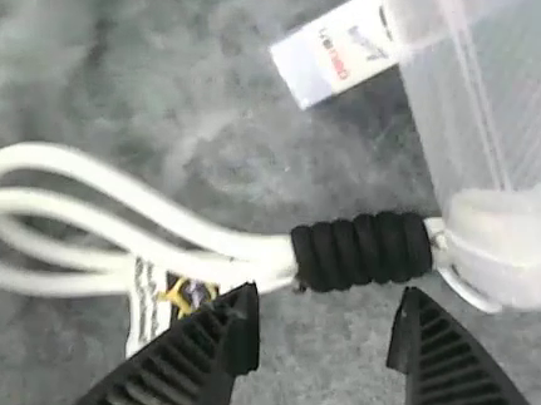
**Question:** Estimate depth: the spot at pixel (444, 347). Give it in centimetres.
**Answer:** About 10.7 centimetres.

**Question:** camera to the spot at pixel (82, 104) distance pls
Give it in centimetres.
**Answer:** About 14.8 centimetres.

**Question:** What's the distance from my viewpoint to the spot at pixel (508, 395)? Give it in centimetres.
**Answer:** About 9.2 centimetres.

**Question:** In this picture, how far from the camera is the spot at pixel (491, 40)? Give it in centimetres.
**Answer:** About 12.6 centimetres.

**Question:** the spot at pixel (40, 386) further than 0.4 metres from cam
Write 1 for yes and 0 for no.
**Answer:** 0

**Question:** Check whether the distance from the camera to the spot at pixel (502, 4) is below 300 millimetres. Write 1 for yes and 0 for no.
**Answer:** 1

